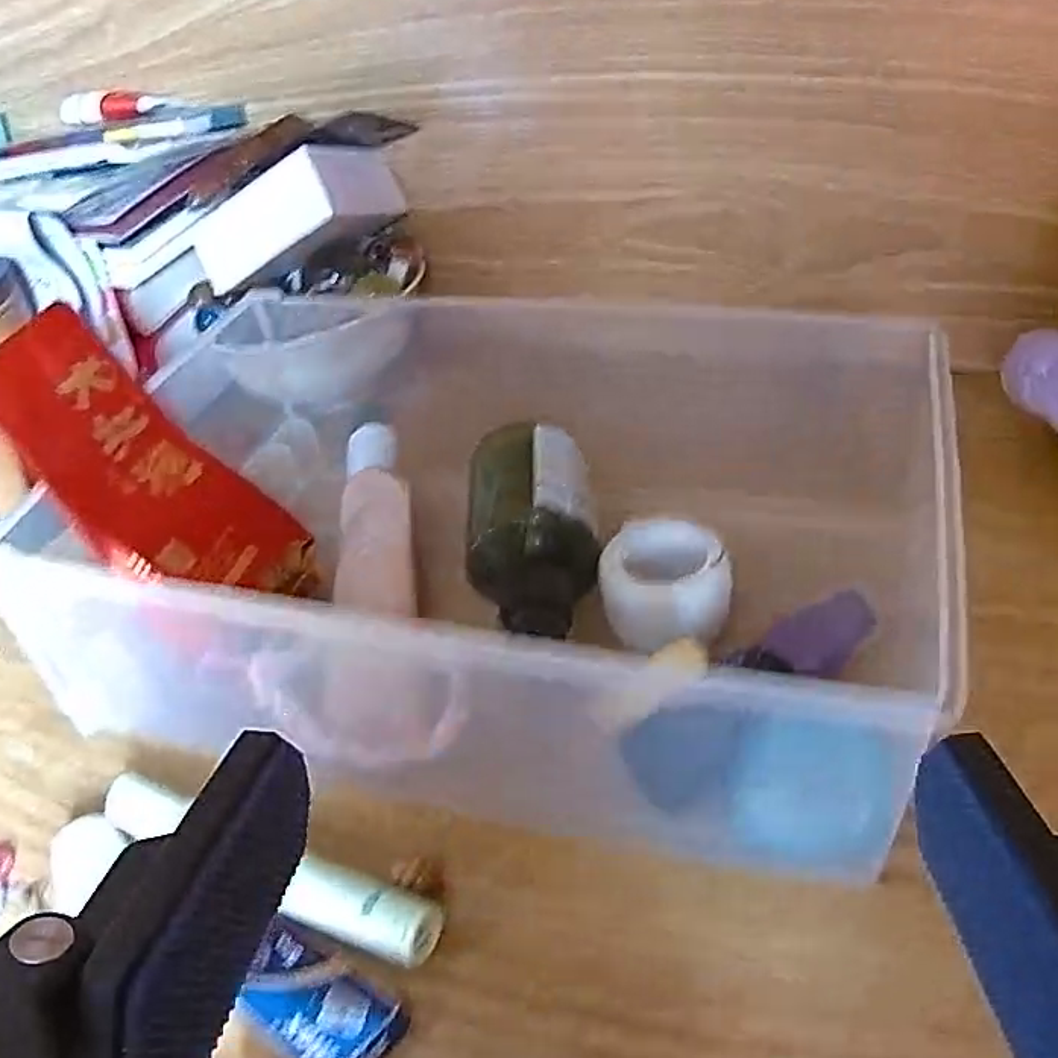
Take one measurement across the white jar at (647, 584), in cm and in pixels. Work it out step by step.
Actual size ≈ 3.8 cm
Edges: (598, 578), (731, 595)
Size in pixels = √((731 − 598)² + (595 − 578)²) = 134 px
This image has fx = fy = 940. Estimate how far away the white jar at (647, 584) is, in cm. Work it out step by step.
Depth = focal length × actual size / size in pixels = 940 × 3.8 / 134 = 26.7 cm
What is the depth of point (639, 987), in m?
0.196
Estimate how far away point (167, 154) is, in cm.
34.8
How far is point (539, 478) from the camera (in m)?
0.281
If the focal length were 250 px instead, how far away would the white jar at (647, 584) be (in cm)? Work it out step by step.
Depth = focal length × actual size / size in pixels = 250 × 3.8 / 134 = 7.1 cm
